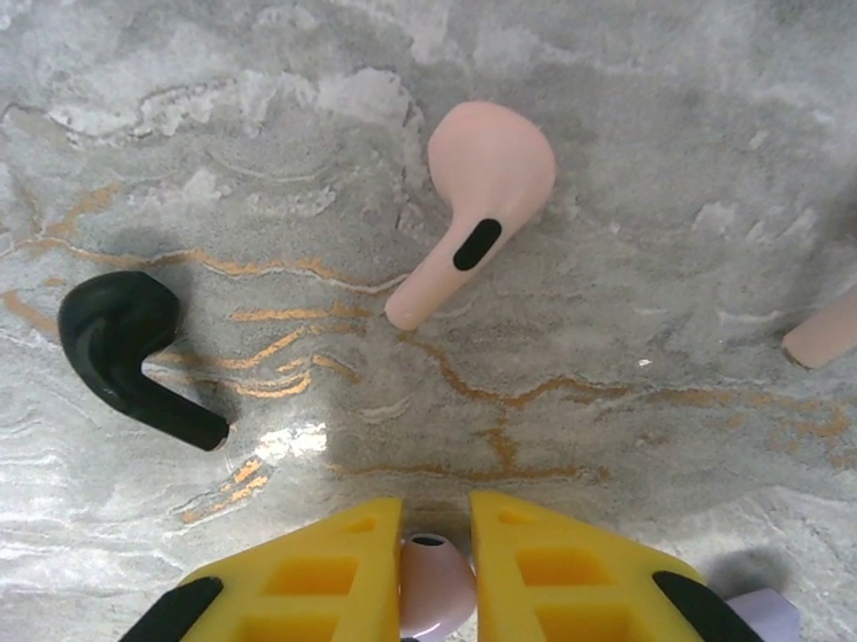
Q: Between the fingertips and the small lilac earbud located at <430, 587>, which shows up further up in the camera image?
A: the fingertips
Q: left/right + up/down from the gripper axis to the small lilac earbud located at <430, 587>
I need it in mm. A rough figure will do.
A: 1 millimetre to the left / 7 millimetres down
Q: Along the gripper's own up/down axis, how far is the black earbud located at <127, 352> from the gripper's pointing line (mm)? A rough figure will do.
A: 35 millimetres up
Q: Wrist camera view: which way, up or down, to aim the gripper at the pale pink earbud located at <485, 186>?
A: up
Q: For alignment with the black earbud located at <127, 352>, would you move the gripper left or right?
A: left
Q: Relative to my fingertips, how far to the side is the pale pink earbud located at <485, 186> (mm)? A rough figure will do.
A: 5 millimetres to the right
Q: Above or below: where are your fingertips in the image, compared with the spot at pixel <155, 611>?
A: above
